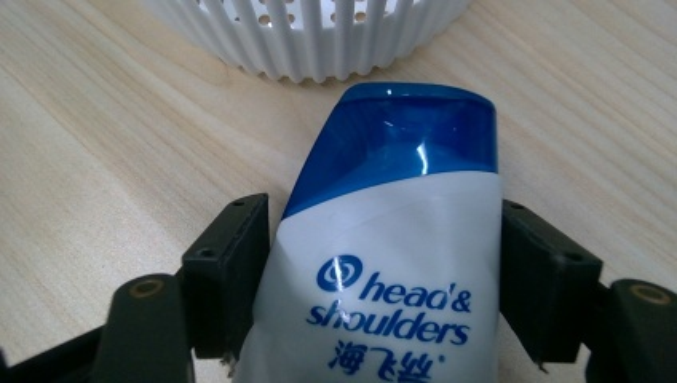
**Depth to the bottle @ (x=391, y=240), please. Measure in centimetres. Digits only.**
6.8

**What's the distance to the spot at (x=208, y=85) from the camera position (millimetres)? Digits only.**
120

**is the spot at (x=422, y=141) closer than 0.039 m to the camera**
No.

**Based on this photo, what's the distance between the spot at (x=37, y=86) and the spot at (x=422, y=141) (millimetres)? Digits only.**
134

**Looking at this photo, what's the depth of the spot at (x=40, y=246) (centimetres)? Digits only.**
10.8

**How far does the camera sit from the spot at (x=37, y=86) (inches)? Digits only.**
4.7

